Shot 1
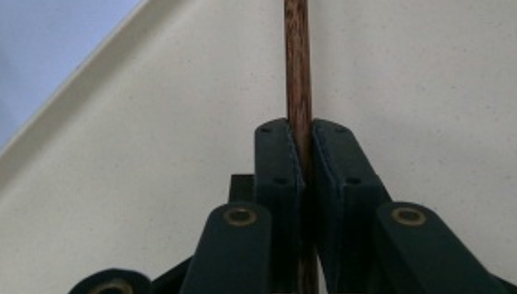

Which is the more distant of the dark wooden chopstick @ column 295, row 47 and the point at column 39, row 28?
The point at column 39, row 28 is more distant.
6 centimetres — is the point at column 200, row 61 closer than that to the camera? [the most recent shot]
No
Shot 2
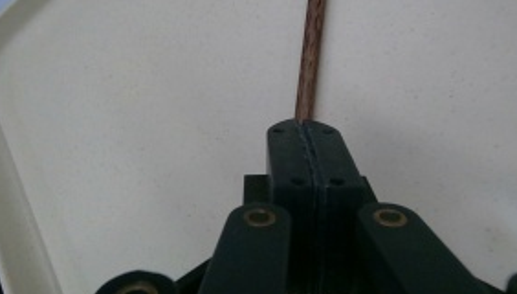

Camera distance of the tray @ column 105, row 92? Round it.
The camera is 16 centimetres from the tray @ column 105, row 92.
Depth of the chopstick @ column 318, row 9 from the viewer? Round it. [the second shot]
I'd estimate 14 centimetres.
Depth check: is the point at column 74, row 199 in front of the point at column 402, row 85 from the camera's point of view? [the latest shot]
No
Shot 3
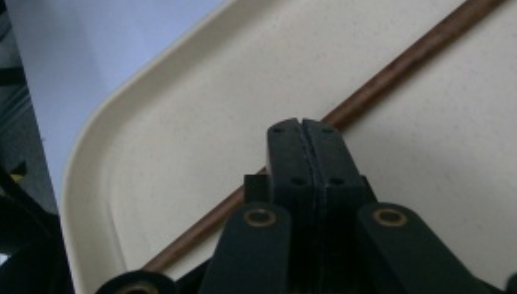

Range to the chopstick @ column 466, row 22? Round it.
10 centimetres, roughly.
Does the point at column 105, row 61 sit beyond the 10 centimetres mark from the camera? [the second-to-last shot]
Yes
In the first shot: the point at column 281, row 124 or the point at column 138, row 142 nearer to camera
The point at column 281, row 124 is closer.
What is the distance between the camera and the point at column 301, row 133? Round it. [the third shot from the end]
I'd say 10 centimetres.
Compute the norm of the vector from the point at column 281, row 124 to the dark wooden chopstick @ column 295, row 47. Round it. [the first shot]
Straight line: 2 centimetres.
